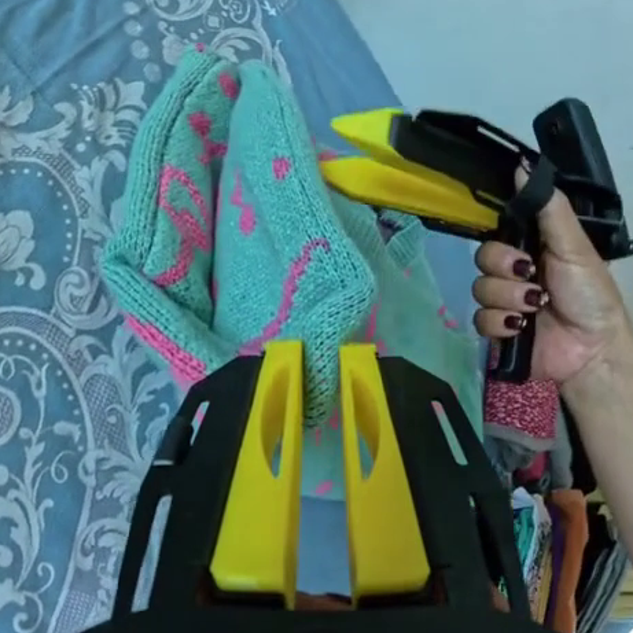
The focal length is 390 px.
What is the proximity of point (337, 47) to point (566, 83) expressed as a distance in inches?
19.83

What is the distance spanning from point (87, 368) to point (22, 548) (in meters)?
0.138

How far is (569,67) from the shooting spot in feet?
2.061

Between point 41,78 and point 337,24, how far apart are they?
0.605m

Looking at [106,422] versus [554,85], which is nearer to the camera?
[106,422]

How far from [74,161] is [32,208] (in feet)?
0.179

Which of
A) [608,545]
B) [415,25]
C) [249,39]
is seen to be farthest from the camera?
[608,545]

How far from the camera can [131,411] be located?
272 millimetres

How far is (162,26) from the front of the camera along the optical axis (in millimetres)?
334

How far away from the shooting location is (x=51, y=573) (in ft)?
0.627

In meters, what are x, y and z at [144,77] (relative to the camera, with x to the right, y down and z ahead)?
(-0.165, -0.236, 0.316)

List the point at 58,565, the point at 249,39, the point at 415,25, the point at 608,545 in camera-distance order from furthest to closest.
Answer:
1. the point at 608,545
2. the point at 415,25
3. the point at 249,39
4. the point at 58,565

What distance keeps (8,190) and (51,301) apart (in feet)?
0.292

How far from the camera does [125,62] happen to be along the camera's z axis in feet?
0.983

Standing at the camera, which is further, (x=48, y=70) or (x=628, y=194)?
(x=628, y=194)

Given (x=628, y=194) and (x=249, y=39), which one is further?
(x=628, y=194)

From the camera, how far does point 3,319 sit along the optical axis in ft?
0.682

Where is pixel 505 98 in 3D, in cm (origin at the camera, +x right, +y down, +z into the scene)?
(42.3, -50.4, 74.0)

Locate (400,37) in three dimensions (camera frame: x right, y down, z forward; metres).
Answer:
(0.175, -0.602, 0.701)

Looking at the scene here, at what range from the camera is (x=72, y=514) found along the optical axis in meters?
0.216

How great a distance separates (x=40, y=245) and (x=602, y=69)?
1009 millimetres

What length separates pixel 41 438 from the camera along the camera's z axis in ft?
0.704

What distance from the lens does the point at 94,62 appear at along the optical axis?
273 mm
